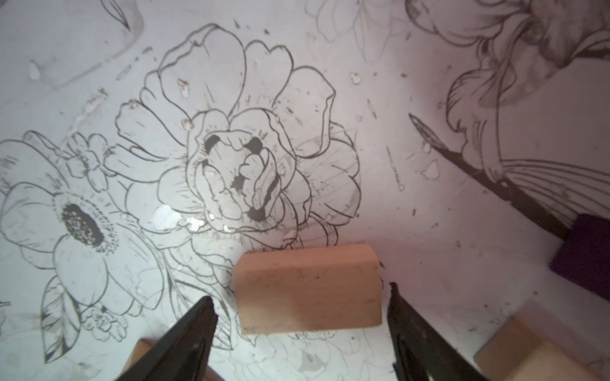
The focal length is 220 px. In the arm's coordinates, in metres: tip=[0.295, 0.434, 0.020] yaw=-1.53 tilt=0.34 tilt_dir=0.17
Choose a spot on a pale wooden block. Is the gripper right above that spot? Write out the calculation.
Pale wooden block: at (306, 289)
Spot straight below the gripper: (301, 308)
Gap right in the picture ≈ 0.002 m
Gap up in the picture ≈ 0.012 m
Picture right, in the arm's axes = (cos(yaw), sin(yaw)) = (cos(-1.53), sin(-1.53)) = (0.041, -0.999)
Picture up, in the arm's axes = (-sin(yaw), cos(yaw)) = (0.999, 0.041)
Move = gap right × picture right + gap up × picture up = 0.002 × (0.041, -0.999) + 0.012 × (0.999, 0.041) = (0.012, -0.002) m
Goal = tip + move = (0.295, 0.434) + (0.012, -0.002) = (0.307, 0.432) m
Length of the move = √(0.012² + (-0.002)²) = 0.012 m
Lined up (within 0.02 m)? 0.012 < 0.02, so yes
